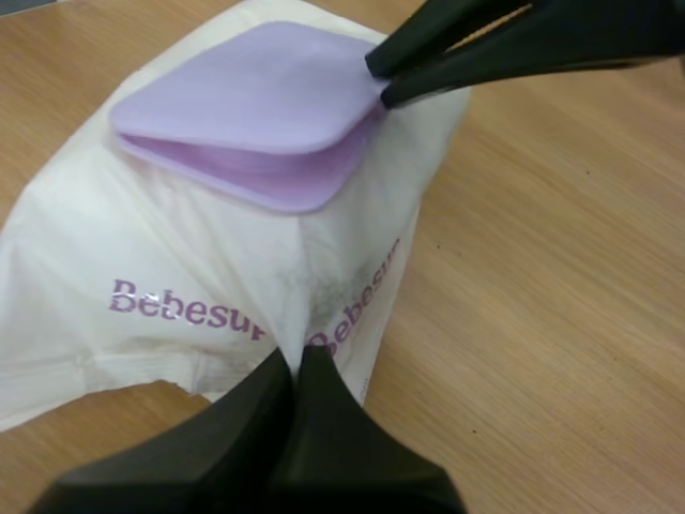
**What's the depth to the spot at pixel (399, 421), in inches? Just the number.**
6.9

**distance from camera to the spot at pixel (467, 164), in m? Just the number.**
0.275

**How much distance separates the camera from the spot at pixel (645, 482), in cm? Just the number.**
19.1

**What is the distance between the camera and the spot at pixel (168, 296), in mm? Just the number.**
120

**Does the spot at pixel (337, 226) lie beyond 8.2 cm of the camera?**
yes

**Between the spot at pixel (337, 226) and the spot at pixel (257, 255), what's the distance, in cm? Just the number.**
2.5

